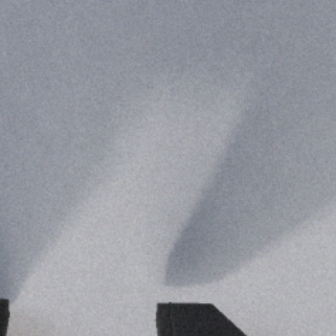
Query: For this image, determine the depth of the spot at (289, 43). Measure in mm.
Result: Looks like 123 millimetres.
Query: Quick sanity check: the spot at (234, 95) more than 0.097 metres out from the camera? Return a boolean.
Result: true
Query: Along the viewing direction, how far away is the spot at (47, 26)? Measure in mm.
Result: Roughly 113 millimetres.
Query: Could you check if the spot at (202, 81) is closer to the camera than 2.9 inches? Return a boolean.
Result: false
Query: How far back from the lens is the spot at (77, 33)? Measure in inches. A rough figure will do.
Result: Roughly 5 inches from the viewpoint.
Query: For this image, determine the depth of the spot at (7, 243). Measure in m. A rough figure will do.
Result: 0.12 metres from the camera.
